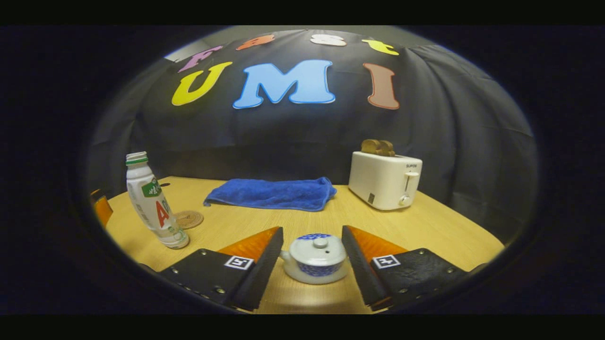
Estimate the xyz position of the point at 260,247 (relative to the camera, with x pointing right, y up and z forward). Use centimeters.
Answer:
(-2.8, -5.3, 10.4)

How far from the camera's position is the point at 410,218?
280 millimetres

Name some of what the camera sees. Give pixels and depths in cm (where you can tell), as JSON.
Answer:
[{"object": "blue cloth", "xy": [271, 193], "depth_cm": 38.2}, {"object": "table", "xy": [439, 226]}, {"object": "toaster", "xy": [384, 179], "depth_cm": 30.5}]

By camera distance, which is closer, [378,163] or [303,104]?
[378,163]

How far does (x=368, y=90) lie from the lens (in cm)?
41.5

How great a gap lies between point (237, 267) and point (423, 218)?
0.39 metres

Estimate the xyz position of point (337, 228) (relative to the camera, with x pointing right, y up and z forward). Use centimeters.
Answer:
(7.2, -9.2, 27.2)

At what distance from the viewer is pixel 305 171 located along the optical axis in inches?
21.68

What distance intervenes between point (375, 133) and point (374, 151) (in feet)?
0.55

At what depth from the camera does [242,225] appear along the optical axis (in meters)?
0.27

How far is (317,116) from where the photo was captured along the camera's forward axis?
1.537 ft

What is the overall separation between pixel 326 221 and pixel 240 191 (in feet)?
0.74

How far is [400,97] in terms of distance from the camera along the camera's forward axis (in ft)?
1.34

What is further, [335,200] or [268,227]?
[335,200]

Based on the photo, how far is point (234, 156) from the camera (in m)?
0.55

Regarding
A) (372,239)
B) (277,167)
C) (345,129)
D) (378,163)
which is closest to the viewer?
(372,239)

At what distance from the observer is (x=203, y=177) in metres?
0.61

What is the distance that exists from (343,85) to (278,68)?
250mm
